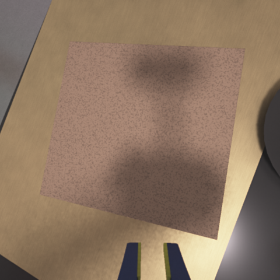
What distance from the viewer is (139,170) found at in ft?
0.692

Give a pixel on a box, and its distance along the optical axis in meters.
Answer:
[146, 132], 0.213 meters

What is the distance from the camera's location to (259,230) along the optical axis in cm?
19.7

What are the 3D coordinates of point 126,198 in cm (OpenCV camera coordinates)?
(-1.5, 6.4, 21.2)

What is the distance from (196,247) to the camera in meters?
0.210

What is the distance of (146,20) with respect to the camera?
248 millimetres

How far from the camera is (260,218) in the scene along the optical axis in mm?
198

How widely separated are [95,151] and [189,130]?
10.8 centimetres

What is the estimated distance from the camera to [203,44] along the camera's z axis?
0.748 feet

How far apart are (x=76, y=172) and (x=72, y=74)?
120 mm

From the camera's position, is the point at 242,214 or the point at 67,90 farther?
the point at 67,90

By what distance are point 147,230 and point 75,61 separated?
0.220 metres

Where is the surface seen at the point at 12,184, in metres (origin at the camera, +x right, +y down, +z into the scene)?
(-0.178, 0.061, 0.274)

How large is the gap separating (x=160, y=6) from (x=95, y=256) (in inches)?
12.62

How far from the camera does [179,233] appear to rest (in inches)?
8.48

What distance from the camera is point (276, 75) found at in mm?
206
